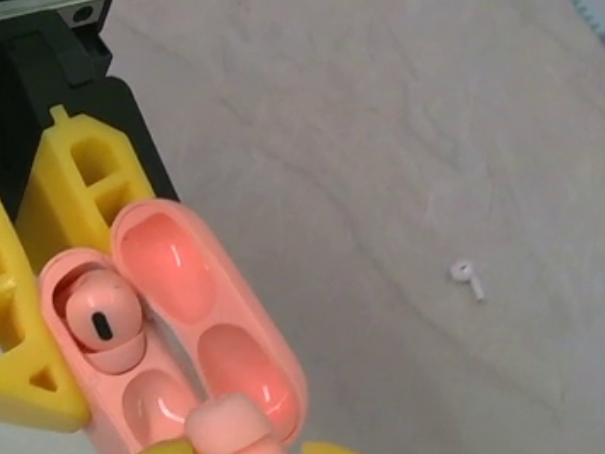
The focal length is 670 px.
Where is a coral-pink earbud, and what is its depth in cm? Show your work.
Position in the image: (101, 313)
Opposite edges: (79, 279), (137, 362)
Span in the image = √((137 - 79)² + (362 - 279)²) = 101 px
Actual span ≈ 2.1 cm
Distance = focal length × actual span / span in the image = 670 × 2.1 / 101 = 13.9 cm
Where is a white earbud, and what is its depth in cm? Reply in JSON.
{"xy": [460, 272], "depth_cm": 48.1}
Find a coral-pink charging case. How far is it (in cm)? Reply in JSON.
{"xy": [166, 250], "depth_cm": 14.6}
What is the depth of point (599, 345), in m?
0.48
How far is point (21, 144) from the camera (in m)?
0.15
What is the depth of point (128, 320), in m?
0.14
